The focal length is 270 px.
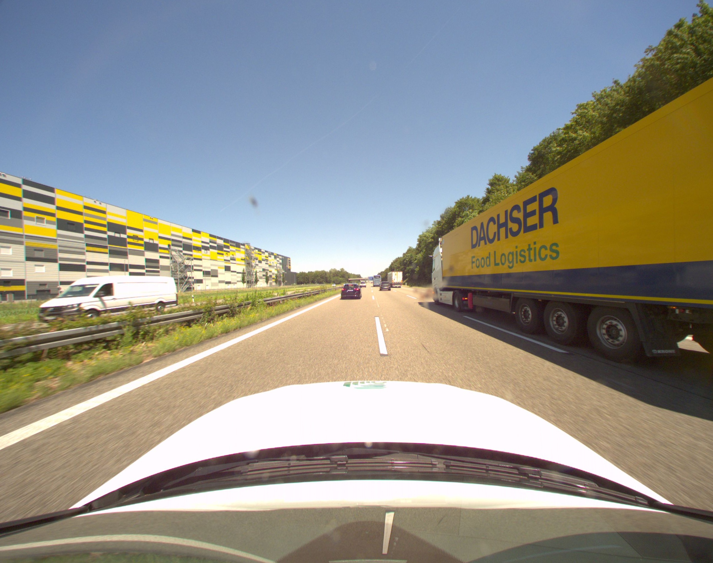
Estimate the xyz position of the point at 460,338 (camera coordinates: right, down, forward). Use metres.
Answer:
(2.57, 1.50, 6.91)

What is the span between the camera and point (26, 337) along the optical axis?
15.6 ft

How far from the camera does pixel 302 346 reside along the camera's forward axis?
248 inches

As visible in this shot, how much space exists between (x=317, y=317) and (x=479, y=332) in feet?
22.0

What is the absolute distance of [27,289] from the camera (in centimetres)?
6118

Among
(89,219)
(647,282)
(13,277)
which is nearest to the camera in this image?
(647,282)

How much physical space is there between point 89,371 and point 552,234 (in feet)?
31.3

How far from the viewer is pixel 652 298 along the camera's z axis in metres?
4.01

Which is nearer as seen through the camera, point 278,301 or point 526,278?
point 526,278

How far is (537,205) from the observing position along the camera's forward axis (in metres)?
6.68

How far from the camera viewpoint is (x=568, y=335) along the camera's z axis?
6.00 m

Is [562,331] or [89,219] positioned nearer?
[562,331]

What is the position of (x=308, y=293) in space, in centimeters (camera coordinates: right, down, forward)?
(-525, 132, 2644)

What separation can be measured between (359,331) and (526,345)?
4317 mm

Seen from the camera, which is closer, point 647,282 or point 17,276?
point 647,282

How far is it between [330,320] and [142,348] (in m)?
5.76

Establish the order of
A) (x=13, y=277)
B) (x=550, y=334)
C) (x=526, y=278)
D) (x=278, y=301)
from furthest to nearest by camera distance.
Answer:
(x=13, y=277) → (x=278, y=301) → (x=526, y=278) → (x=550, y=334)

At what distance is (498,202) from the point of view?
28.3ft

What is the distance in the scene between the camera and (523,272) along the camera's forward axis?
7.38 meters

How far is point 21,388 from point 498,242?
1072cm

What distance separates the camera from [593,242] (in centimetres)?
510

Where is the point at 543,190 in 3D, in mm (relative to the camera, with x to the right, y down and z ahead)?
(4442, -2152, 6510)

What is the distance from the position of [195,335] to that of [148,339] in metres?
1.44
